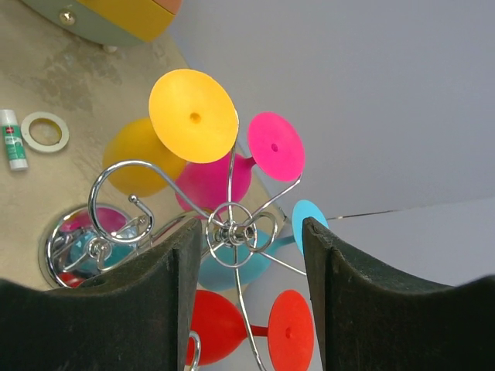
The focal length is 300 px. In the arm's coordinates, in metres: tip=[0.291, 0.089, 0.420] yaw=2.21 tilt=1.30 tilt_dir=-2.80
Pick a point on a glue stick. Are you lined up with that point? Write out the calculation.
Glue stick: at (11, 131)
Where the gripper would land, going straight down: (36, 255)
Offset right in the image ~ -0.059 m
Offset up in the image ~ 0.162 m
Image right, in the arm's axes = (cos(yaw), sin(yaw)) = (cos(2.21), sin(2.21)) = (-0.597, 0.803)
Image up, in the arm's axes = (-sin(yaw), cos(yaw)) = (-0.803, -0.597)
Move = offset right * image right + offset up * image up = -0.059 * (-0.597, 0.803) + 0.162 * (-0.803, -0.597) = (-0.095, -0.144) m
Goal = tip + move = (0.291, 0.089) + (-0.095, -0.144) = (0.196, -0.055) m
Length of the move = sqrt((-0.095)**2 + (-0.144)**2) = 0.173 m
Lined up (within 0.02 m)? 0.173 >= 0.02, so no
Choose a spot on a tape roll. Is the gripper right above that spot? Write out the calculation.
Tape roll: at (35, 116)
Where the gripper would land, going straight down: (36, 255)
Offset right in the image ~ -0.036 m
Offset up in the image ~ 0.196 m
Image right, in the arm's axes = (cos(yaw), sin(yaw)) = (cos(2.21), sin(2.21)) = (-0.597, 0.803)
Image up, in the arm's axes = (-sin(yaw), cos(yaw)) = (-0.803, -0.597)
Move = offset right * image right + offset up * image up = -0.036 * (-0.597, 0.803) + 0.196 * (-0.803, -0.597) = (-0.136, -0.146) m
Goal = tip + move = (0.291, 0.089) + (-0.136, -0.146) = (0.155, -0.057) m
Length of the move = sqrt((-0.136)**2 + (-0.146)**2) = 0.200 m
Lined up (within 0.02 m)? 0.200 >= 0.02, so no
